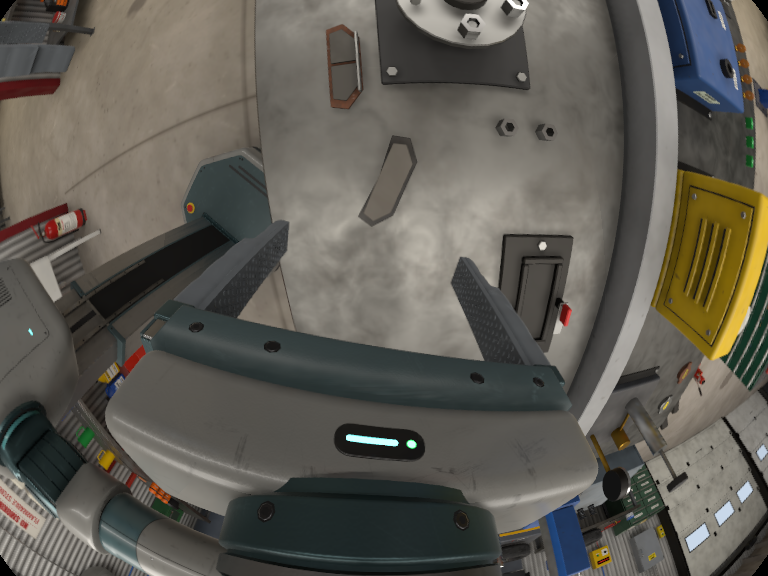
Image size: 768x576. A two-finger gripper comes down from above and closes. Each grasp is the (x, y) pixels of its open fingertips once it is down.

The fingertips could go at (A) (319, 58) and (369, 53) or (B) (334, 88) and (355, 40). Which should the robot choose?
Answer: A

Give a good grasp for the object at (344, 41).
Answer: [[316, 69], [373, 59]]

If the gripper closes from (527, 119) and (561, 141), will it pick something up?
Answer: Yes

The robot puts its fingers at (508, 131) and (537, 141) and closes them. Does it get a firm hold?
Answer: No

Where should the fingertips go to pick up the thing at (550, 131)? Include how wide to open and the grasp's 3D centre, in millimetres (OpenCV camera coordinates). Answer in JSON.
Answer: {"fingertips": [[540, 117], [546, 147]], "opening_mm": 44, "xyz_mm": [218, -213, 302]}

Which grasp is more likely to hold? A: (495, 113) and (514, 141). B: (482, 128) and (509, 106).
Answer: A

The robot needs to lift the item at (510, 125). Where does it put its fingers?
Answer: [[498, 112], [509, 143]]

